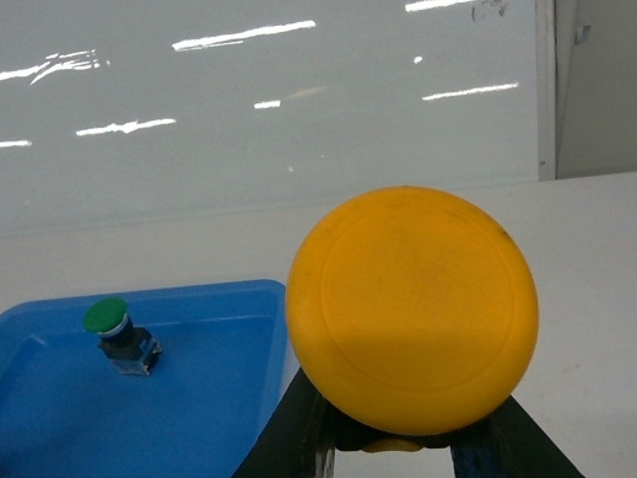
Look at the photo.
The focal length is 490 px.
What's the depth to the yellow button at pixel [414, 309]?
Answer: I'd say 6.8 centimetres.
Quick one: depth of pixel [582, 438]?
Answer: Somewhere near 34.6 centimetres.
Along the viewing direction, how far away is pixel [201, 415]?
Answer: It's about 41.6 centimetres away.
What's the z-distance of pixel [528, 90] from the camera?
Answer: The camera is 55.9 centimetres from pixel [528, 90].
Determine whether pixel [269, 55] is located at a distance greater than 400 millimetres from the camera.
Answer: Yes.
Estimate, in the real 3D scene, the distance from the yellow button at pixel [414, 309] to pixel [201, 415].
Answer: Just about 39.1 centimetres.
